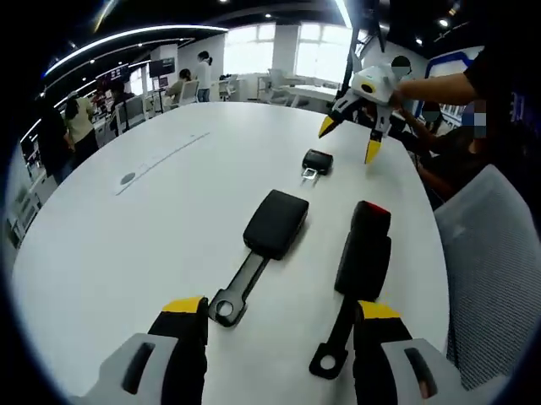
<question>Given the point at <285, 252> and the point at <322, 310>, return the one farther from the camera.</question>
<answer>point at <285, 252></answer>
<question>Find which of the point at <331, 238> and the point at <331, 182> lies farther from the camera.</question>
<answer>point at <331, 182></answer>
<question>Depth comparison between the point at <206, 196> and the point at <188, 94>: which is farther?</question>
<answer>point at <188, 94></answer>
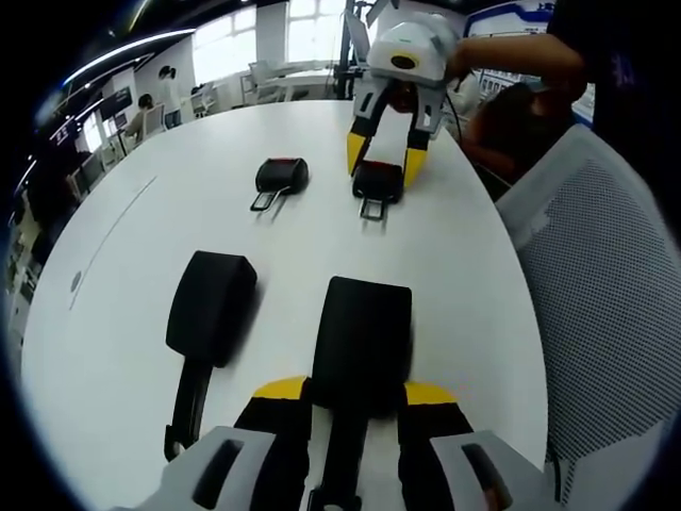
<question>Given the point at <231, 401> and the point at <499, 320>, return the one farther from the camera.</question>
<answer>point at <499, 320></answer>
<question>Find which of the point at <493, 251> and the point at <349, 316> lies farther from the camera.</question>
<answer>point at <493, 251></answer>
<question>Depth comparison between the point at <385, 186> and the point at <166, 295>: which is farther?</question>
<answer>point at <385, 186></answer>
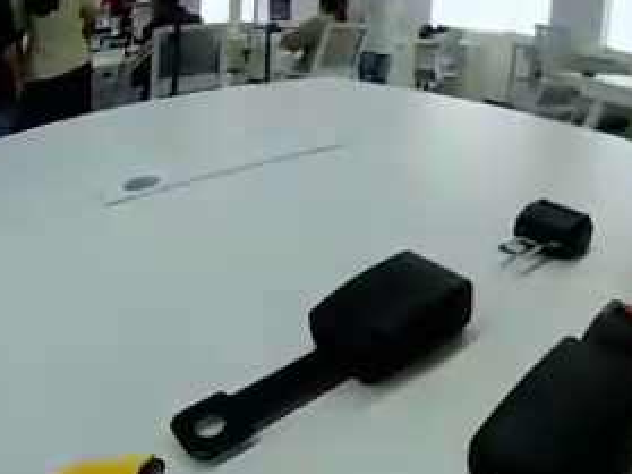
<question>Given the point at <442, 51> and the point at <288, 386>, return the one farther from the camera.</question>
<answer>point at <442, 51></answer>
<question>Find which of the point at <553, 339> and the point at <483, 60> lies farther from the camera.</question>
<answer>point at <483, 60></answer>
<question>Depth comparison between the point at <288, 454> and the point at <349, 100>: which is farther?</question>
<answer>point at <349, 100></answer>
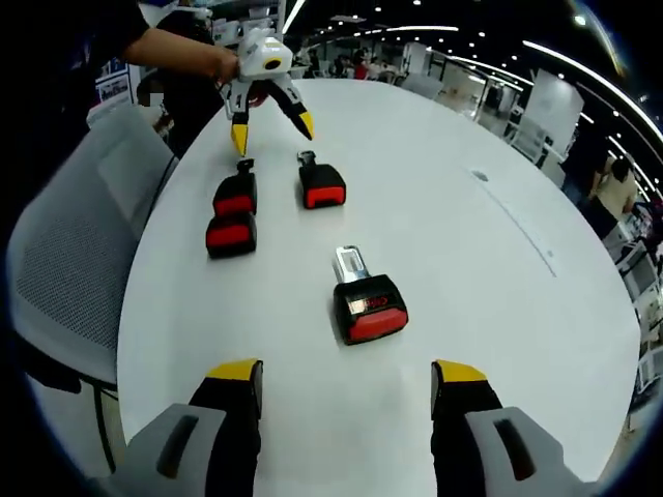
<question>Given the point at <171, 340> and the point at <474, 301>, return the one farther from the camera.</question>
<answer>point at <474, 301></answer>
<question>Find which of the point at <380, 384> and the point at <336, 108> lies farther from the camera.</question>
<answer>point at <336, 108></answer>
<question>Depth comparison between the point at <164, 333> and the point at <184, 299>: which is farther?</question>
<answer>point at <184, 299></answer>
